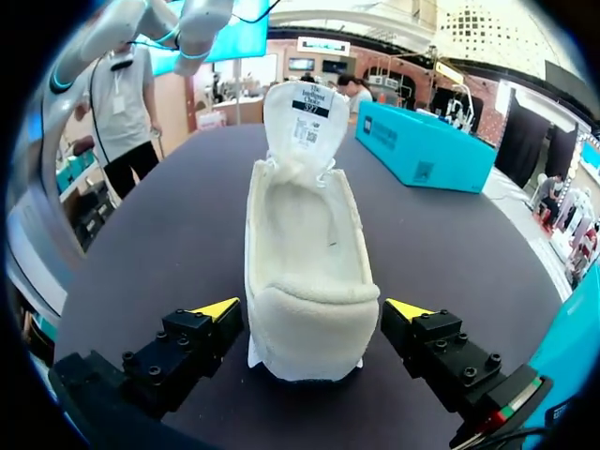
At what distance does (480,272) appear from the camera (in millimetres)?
209

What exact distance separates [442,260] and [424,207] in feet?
0.414

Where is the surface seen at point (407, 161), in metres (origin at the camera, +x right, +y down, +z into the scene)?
(0.195, -0.143, 0.359)

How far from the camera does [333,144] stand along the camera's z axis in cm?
15.6

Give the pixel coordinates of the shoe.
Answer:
(306, 282)

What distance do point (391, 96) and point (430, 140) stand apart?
5194 mm

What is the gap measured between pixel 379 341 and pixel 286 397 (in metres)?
0.095

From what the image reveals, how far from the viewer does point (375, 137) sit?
1.574ft

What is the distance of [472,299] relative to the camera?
17.8cm

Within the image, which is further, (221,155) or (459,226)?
(221,155)

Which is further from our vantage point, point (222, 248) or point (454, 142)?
point (454, 142)

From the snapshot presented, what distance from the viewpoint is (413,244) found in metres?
0.248

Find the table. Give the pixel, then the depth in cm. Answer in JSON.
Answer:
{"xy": [211, 225], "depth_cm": 25.2}

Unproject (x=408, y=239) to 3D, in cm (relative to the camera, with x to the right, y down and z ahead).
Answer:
(13.3, 1.2, 25.5)

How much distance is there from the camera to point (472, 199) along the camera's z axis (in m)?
0.378

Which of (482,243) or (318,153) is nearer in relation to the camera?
(318,153)

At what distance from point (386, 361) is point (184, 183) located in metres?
0.448

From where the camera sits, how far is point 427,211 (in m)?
0.313

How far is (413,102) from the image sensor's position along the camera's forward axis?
4516 mm
